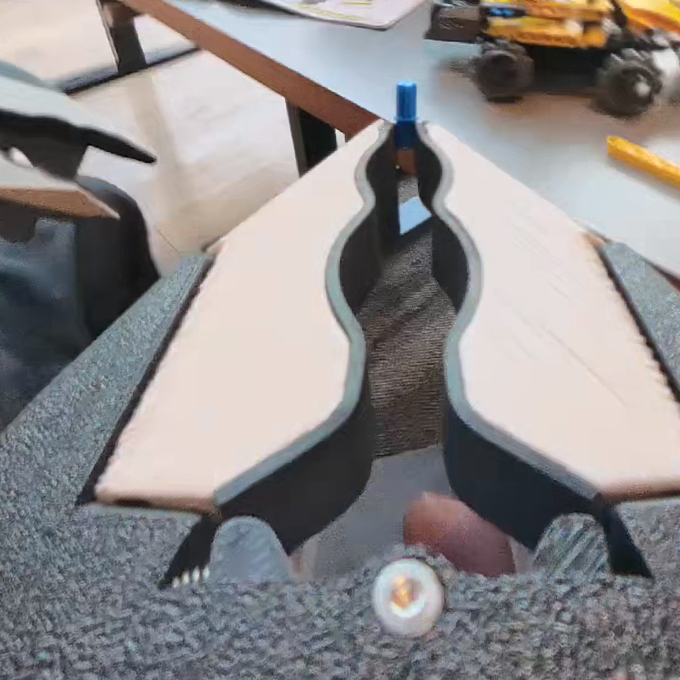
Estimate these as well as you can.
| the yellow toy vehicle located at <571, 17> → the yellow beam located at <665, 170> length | 12.3 centimetres |
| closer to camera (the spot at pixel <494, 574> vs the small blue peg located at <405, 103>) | The small blue peg located at <405, 103> |
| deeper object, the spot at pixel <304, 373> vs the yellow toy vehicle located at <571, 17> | The yellow toy vehicle located at <571, 17> |
